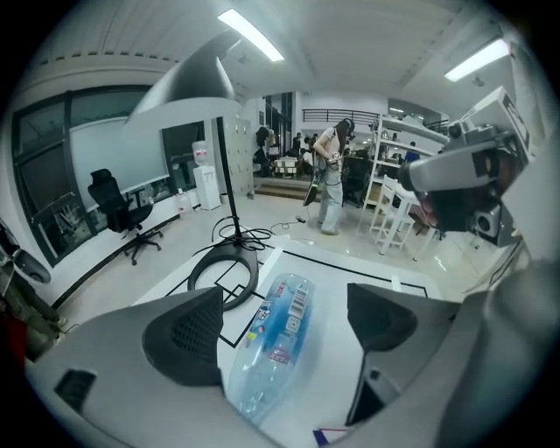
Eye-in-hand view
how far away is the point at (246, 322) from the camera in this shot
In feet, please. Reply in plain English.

Roughly 0.6 ft from the viewpoint.

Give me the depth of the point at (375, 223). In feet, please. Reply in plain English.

I'd estimate 6.6 ft.

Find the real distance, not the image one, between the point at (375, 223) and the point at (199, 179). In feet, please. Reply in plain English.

Around 10.6 ft, point to point.

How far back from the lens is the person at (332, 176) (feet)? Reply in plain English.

I'd say 4.9 ft.

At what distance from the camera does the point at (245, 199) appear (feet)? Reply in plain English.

Roughly 9.7 ft.

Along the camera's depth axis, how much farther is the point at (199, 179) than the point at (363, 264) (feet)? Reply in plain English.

That's about 6.1 ft.

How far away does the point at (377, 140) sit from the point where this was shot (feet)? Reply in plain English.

It's roughly 6.1 ft from the lens.

